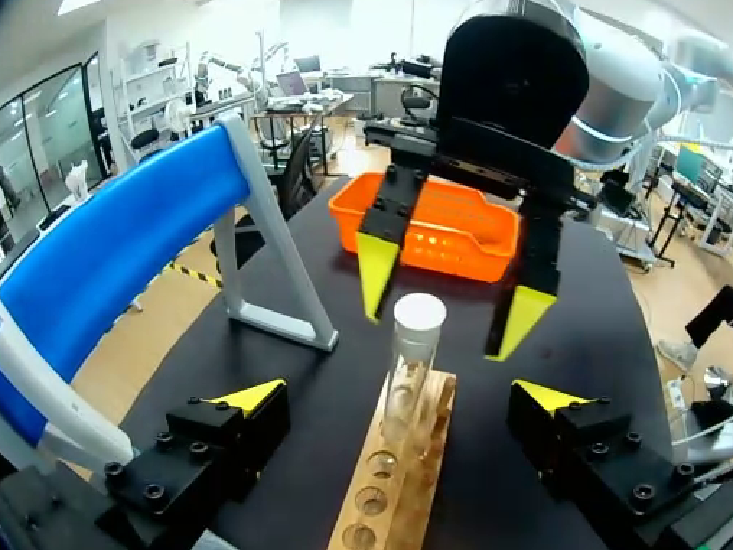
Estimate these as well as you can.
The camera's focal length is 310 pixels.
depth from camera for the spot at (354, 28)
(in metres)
4.07
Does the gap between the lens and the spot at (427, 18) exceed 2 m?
Yes.
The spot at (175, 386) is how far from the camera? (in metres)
0.32
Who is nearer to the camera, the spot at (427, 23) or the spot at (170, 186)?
spot at (170, 186)
